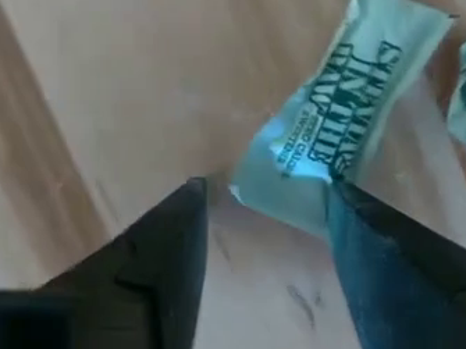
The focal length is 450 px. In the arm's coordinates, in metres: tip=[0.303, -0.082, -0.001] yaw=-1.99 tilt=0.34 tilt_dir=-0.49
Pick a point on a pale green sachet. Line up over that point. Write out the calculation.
Pale green sachet: at (312, 145)
Going straight down, the gripper lands at: (275, 205)
Offset right in the image: about 0.009 m
Offset up in the image: about 0.015 m
Image right, in the arm's axes = (cos(yaw), sin(yaw)) = (cos(-1.99), sin(-1.99)) = (-0.407, -0.913)
Image up, in the arm's axes = (-sin(yaw), cos(yaw)) = (0.913, -0.407)
Move = offset right * image right + offset up * image up = 0.009 * (-0.407, -0.913) + 0.015 * (0.913, -0.407) = (0.010, -0.014) m
Target = tip + move = (0.303, -0.082) + (0.010, -0.014) = (0.313, -0.096) m
Distance to move = sqrt(0.010^2 + (-0.014)^2) = 0.017 m
Lined up before the move (within 0.02 m)? 0.017 < 0.02, so yes
